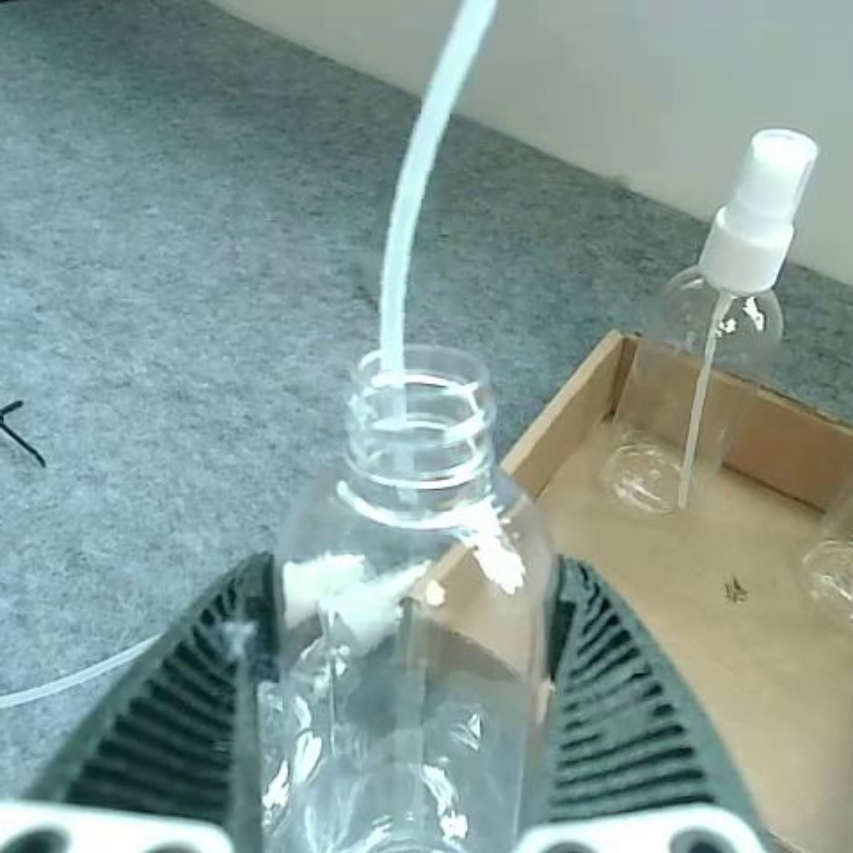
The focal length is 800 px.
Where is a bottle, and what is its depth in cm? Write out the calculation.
Position in the image: (715, 318)
Endpoints: (658, 297), (777, 343)
Apparent size = √((777 − 658)² + (343 − 297)²) = 128 px
True size ≈ 3.9 cm
Depth = focal length × true size ÷ apparent size = 800 × 3.9 ÷ 128 = 24.4 cm
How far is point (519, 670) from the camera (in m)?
0.116
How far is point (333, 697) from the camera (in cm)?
11.4
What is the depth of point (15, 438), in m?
0.300
